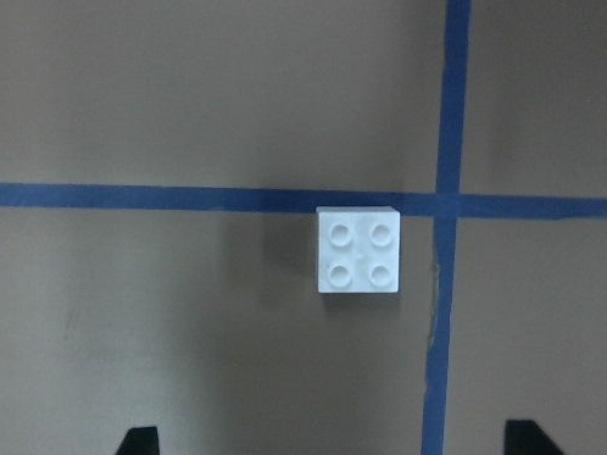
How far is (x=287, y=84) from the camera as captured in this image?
233 mm

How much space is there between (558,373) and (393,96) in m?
0.142

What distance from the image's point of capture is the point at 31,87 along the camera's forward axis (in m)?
0.228

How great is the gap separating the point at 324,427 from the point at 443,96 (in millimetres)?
152

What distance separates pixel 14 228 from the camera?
0.772 feet

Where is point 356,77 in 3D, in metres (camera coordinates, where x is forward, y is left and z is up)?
(0.233, -0.022, 0.061)

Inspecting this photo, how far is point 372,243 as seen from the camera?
0.719 feet

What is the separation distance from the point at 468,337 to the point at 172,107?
160 millimetres

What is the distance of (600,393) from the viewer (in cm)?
25.5

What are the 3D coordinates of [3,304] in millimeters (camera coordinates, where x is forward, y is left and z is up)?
(239, 130, -33)

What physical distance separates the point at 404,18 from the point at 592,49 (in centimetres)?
7.8

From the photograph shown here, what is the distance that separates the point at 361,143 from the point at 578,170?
0.302ft

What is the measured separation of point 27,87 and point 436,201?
17.6cm

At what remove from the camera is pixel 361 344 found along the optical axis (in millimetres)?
248

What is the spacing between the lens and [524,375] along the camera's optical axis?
25.3cm

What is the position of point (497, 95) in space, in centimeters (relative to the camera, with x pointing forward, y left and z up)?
(23.6, -8.0, 5.4)

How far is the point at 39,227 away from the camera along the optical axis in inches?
9.27

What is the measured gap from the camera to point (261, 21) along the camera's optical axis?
0.751 feet
